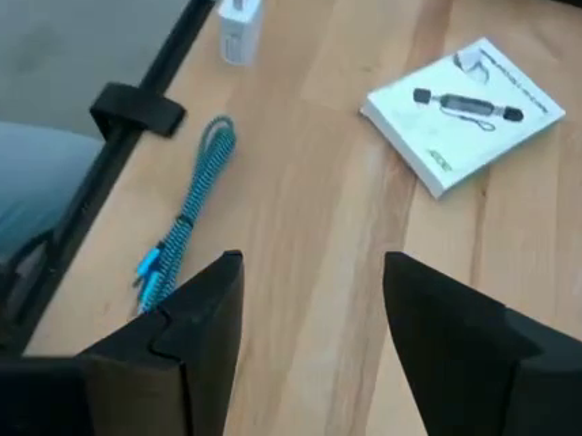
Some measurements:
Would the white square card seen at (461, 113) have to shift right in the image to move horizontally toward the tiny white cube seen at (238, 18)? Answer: no
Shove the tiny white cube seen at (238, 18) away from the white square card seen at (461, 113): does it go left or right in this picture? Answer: left
